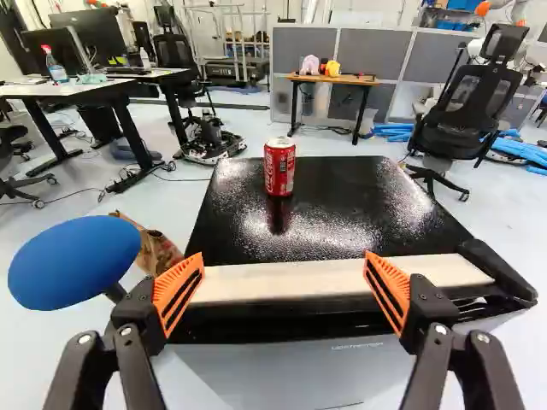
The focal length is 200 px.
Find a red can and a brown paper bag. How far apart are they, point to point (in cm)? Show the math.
Red can: pixel (279, 149), depth: about 34.7 cm
Brown paper bag: pixel (158, 255), depth: about 104.0 cm
Offset across the image: about 70.6 cm
Depth offset = 104.0 - 34.7 = 69.3 cm
Straight-line distance = sqrt(offset across the image^2 + depth offset^2) = sqrt(70.6^2 + 69.3^2) = 98.9 cm
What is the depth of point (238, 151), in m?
2.380
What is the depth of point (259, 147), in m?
2.507
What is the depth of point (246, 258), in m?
0.292
